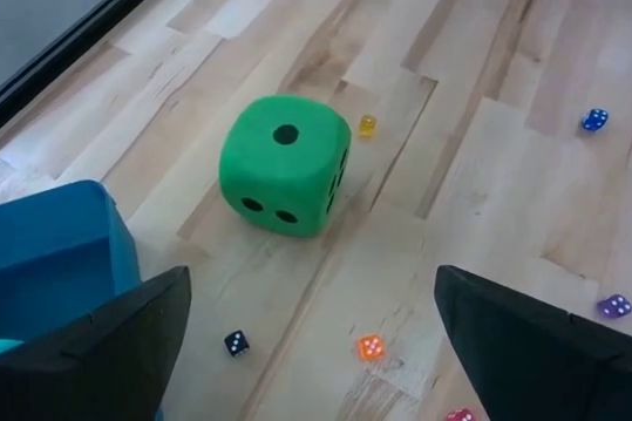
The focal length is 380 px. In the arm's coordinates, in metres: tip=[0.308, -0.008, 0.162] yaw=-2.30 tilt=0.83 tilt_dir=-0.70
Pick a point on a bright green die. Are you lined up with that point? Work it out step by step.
Bright green die: at (284, 155)
Spot straight below the gripper: (305, 356)
Offset right in the image: about -0.012 m
Offset up in the image: about 0.117 m
Image right, in the arm's axes = (cos(yaw), sin(yaw)) = (cos(-2.30), sin(-2.30)) = (-0.666, -0.746)
Image up, in the arm's axes = (-sin(yaw), cos(yaw)) = (0.746, -0.666)
Move = offset right * image right + offset up * image up = -0.012 * (-0.666, -0.746) + 0.117 * (0.746, -0.666) = (0.095, -0.069) m
New position = tip + move = (0.308, -0.008) + (0.095, -0.069) = (0.403, -0.077) m
Length of the move = sqrt(0.095^2 + (-0.069)^2) = 0.117 m
Lined up (within 0.02 m)? 0.117 >= 0.02, so no
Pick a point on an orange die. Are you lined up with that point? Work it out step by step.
Orange die: at (369, 343)
Spot straight below the gripper: (305, 356)
Offset right in the image: about 0.046 m
Offset up in the image: about 0.007 m
Image right, in the arm's axes = (cos(yaw), sin(yaw)) = (cos(-2.30), sin(-2.30)) = (-0.666, -0.746)
Image up, in the arm's axes = (-sin(yaw), cos(yaw)) = (0.746, -0.666)
Move = offset right * image right + offset up * image up = 0.046 * (-0.666, -0.746) + 0.007 * (0.746, -0.666) = (-0.025, -0.039) m
New position = tip + move = (0.308, -0.008) + (-0.025, -0.039) = (0.283, -0.047) m
Length of the move = sqrt((-0.025)^2 + (-0.039)^2) = 0.046 m
Lined up (within 0.02 m)? 0.046 >= 0.02, so no
